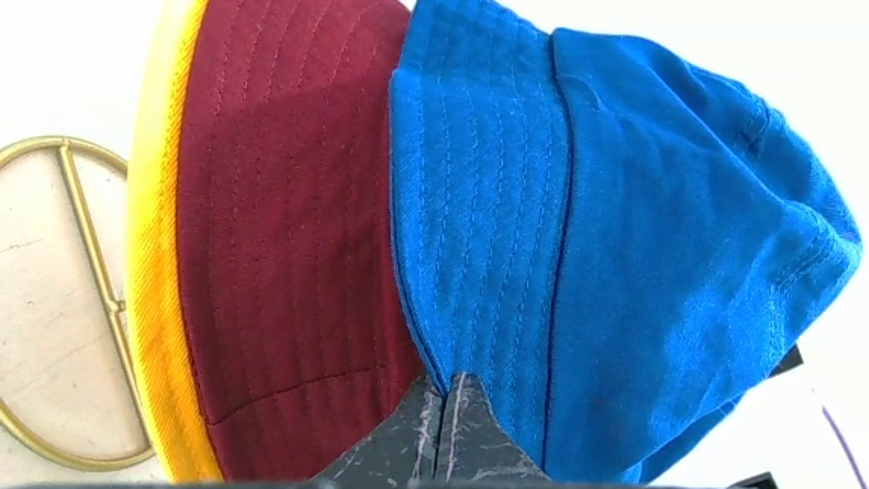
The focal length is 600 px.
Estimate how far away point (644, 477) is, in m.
0.19
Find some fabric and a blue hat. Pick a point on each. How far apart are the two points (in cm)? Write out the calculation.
Fabric: at (305, 358), depth ≈ 15.9 cm
Blue hat: at (621, 232), depth ≈ 18.1 cm
Offset in the image plane ≈ 9.7 cm
Depth offset = 18.1 − 15.9 = 2.2 cm
Straight-line distance = √(offset in the image plane² + depth offset²) = √(9.7² + 2.2²) = 9.9 cm
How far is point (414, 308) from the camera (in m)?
0.14
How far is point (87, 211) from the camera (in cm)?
25.9
